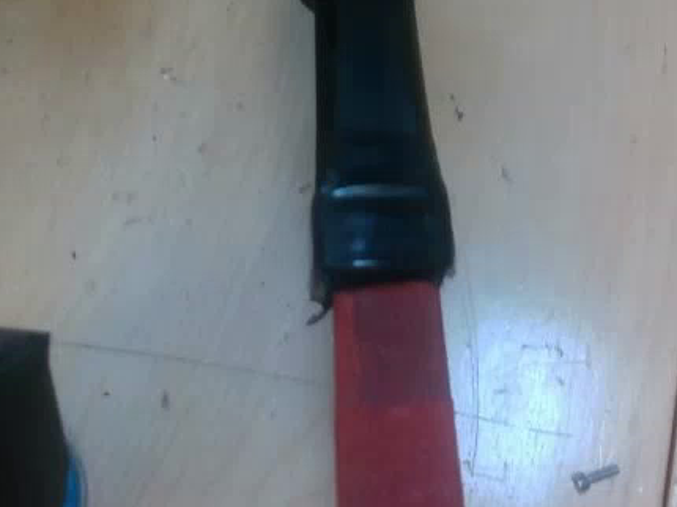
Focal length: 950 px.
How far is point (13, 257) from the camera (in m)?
0.305
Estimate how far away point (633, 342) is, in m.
0.286
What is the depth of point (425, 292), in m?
0.174
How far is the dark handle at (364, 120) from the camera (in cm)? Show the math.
Actual size ≈ 2.1 cm
Edge pixels: (316, 124), (426, 117)
Size in the image = sqrt((426 - 316)^2 + (124 - 117)^2) = 110 px
Distance from the camera = focal length * actual size / size in the image = 950 * 2.1 / 110 = 18.1 cm
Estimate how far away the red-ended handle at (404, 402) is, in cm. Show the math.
Actual size ≈ 2.0 cm
Edge pixels: (336, 404), (450, 401)
Size in the image = sqrt((450 - 336)^2 + (404 - 401)^2) = 114 px
Distance from the camera = focal length * actual size / size in the image = 950 * 2.0 / 114 = 16.7 cm
